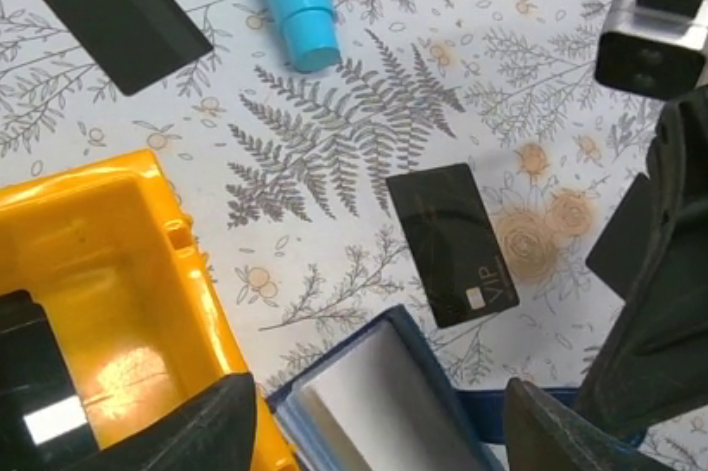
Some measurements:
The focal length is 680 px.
The VIP credit card at (439, 206) lies roughly 23.1 cm from the fingertips.
Compared with the fingertips, the blue marker at (308, 30) sits off to the side by 3.7 cm to the left.
Straight-line range from the fingertips to the yellow bin at (94, 240): 16.3 cm.
